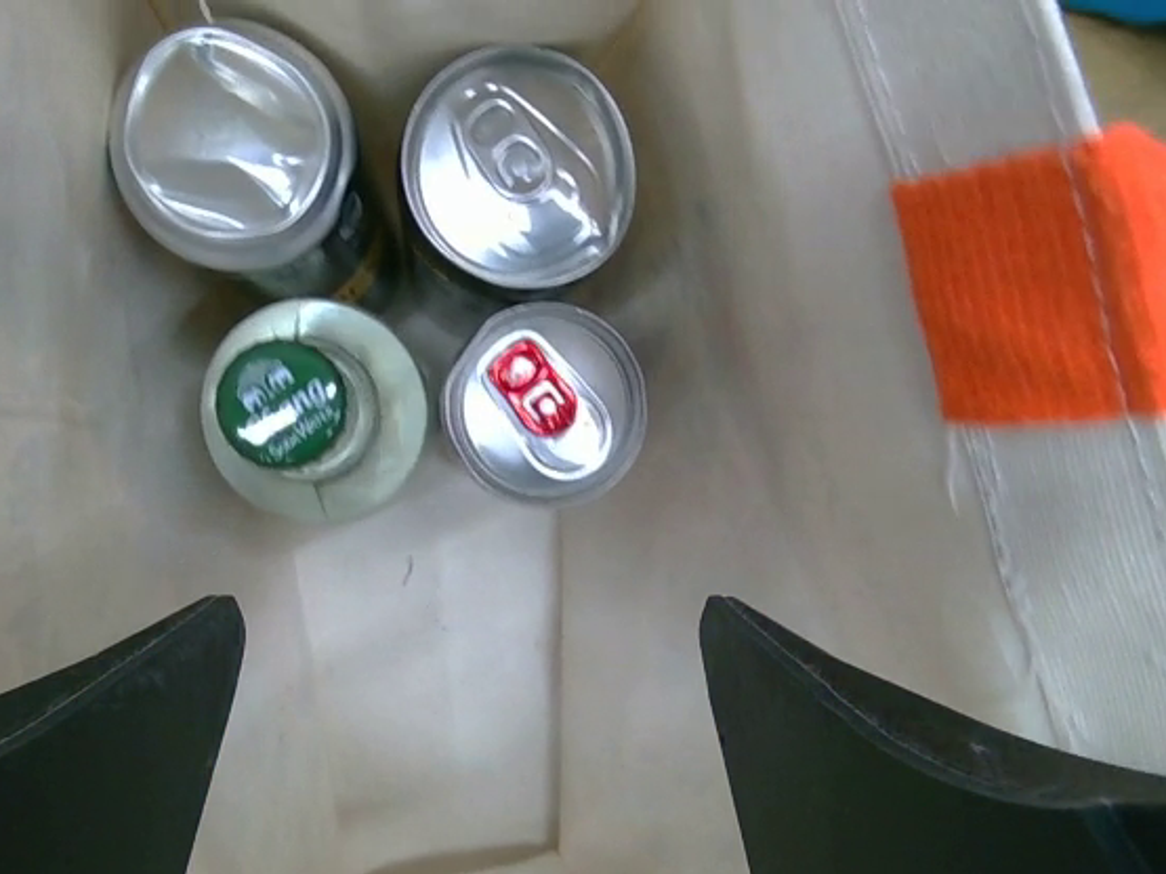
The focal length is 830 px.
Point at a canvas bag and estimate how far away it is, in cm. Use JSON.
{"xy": [471, 807], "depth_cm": 35.2}
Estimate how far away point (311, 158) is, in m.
0.183
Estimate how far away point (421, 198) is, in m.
0.188
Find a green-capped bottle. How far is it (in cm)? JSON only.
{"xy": [314, 389], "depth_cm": 16.8}
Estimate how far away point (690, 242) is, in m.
0.198
